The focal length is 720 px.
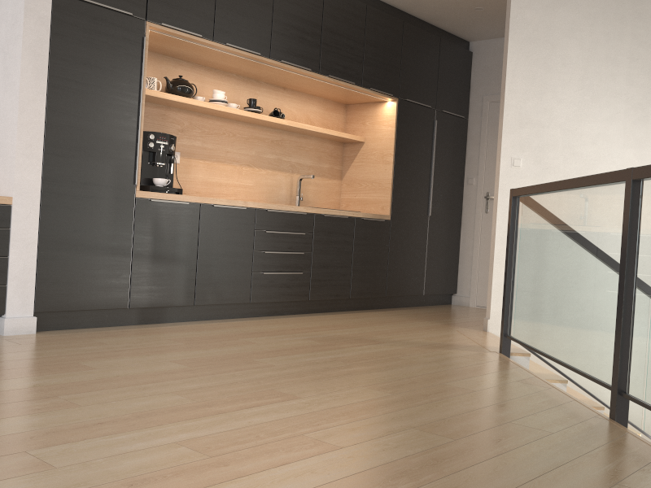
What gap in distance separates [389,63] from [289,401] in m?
4.16

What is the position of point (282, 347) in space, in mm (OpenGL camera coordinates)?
(-241, -586, -4092)

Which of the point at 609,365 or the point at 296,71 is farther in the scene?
the point at 296,71

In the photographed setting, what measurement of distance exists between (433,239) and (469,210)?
0.60 metres

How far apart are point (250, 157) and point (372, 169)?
1215mm

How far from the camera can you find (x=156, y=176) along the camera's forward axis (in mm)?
4791

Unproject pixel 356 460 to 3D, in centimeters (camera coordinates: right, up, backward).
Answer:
(9, -64, -215)

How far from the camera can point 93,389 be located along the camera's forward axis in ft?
9.37

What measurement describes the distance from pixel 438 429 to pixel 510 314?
1889 mm

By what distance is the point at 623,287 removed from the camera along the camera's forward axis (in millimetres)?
2800

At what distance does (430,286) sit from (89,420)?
490 centimetres

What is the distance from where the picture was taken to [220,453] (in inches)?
84.5

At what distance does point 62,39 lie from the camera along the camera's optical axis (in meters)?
4.10

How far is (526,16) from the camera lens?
17.3 ft

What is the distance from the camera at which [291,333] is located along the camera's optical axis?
465 cm

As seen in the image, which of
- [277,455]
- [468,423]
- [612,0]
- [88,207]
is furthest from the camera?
[612,0]

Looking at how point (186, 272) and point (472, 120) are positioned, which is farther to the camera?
point (472, 120)

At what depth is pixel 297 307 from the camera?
225 inches

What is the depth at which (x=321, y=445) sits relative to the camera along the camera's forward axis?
2.28 m

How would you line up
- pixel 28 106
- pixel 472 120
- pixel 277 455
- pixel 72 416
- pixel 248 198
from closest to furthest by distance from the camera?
1. pixel 277 455
2. pixel 72 416
3. pixel 28 106
4. pixel 248 198
5. pixel 472 120

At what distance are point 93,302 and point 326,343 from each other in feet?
4.62

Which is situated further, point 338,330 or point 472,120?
point 472,120

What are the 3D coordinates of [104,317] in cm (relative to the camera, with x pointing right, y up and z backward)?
(-135, -45, -446)
